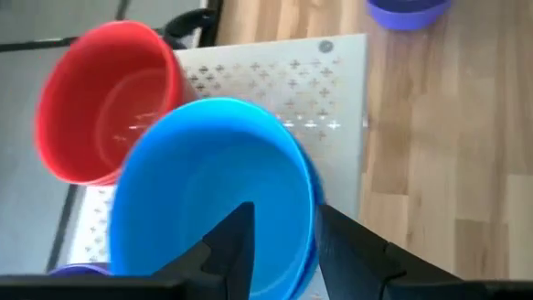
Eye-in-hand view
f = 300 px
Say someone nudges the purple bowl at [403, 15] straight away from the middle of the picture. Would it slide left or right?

right

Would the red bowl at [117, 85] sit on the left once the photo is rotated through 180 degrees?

no

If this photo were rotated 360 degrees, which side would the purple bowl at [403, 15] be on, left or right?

right

